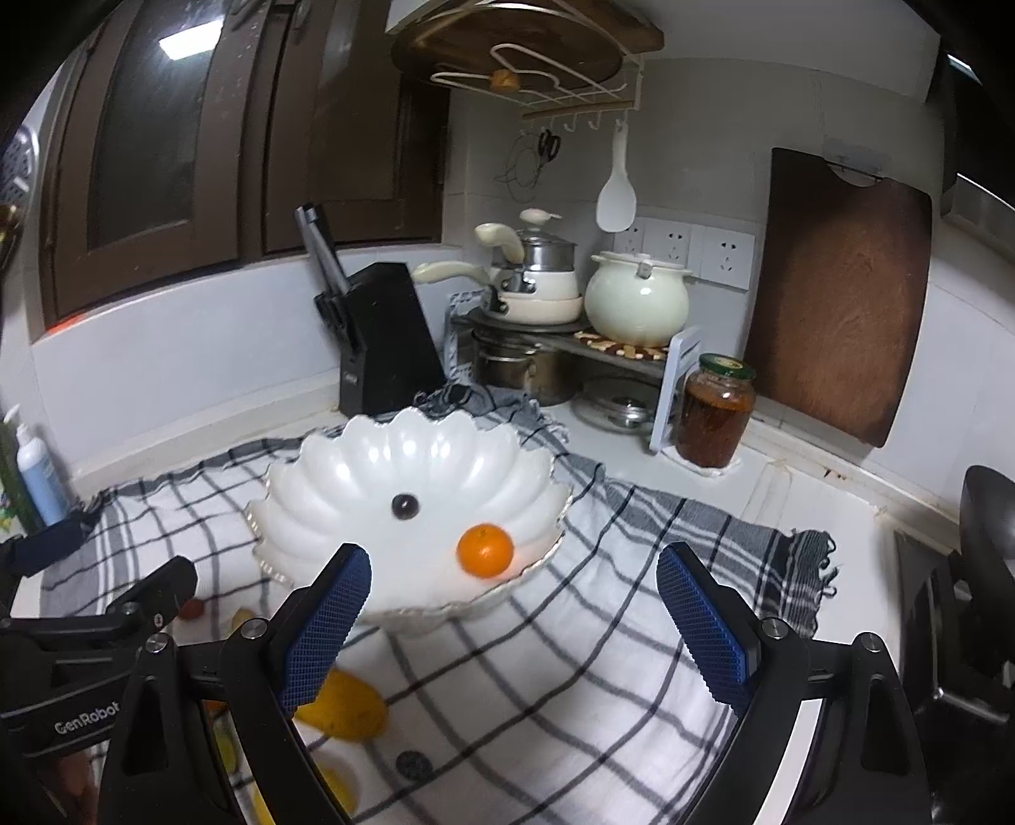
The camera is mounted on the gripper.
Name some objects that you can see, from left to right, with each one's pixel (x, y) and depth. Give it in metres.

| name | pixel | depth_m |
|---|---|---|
| yellow mango | [346, 707] | 0.177 |
| black knife block | [389, 356] | 0.535 |
| dark round fruit | [404, 506] | 0.366 |
| white scalloped bowl | [405, 490] | 0.417 |
| orange fruit | [484, 550] | 0.303 |
| black scissors | [549, 143] | 0.527 |
| white spatula | [616, 204] | 0.500 |
| glass jar | [719, 398] | 0.455 |

